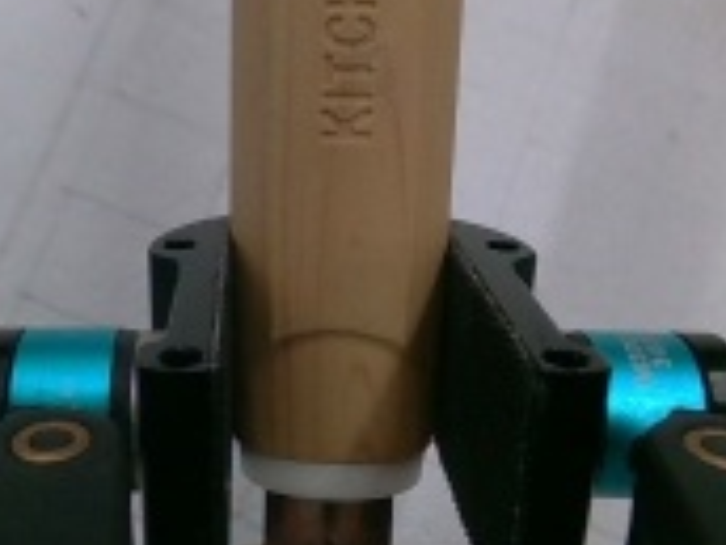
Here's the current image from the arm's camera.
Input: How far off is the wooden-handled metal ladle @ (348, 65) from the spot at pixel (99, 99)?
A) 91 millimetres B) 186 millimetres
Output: A
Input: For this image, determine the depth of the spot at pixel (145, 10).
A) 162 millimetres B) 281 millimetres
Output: A
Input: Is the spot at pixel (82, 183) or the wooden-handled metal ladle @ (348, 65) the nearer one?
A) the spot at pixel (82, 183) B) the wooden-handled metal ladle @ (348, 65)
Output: B
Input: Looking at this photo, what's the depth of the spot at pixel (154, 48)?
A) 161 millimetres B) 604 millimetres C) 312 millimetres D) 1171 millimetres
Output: A
